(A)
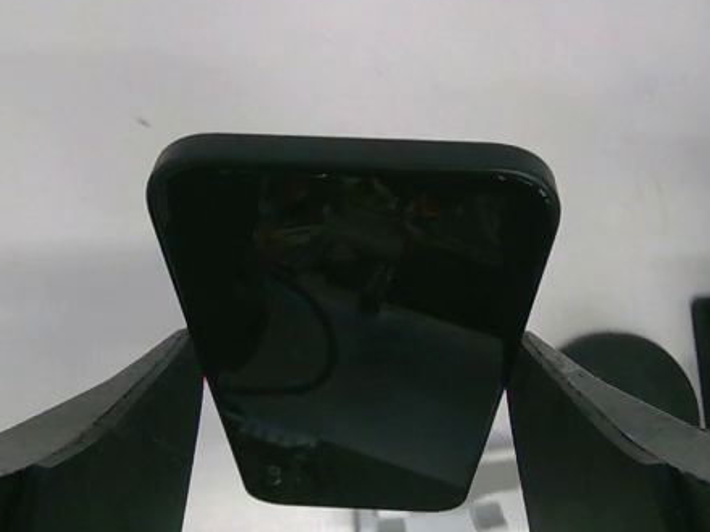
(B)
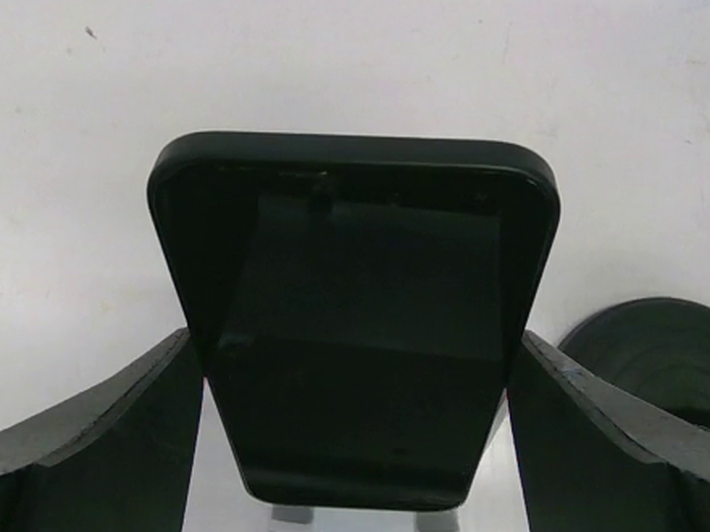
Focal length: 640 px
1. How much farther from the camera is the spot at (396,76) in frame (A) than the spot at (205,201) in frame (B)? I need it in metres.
0.263 metres
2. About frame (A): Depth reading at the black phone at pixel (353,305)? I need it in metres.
0.125 metres
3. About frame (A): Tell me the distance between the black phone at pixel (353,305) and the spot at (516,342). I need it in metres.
0.035 metres
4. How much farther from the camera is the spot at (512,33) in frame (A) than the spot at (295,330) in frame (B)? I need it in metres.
0.260 metres
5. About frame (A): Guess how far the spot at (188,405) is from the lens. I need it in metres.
0.130 metres
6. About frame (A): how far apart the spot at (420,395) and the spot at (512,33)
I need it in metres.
0.313 metres
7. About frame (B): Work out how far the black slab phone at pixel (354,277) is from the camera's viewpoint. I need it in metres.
0.120 metres
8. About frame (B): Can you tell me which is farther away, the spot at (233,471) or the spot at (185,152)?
The spot at (233,471)
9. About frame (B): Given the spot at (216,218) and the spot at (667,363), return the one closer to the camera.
The spot at (216,218)
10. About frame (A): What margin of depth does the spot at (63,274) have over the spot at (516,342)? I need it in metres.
0.190 metres
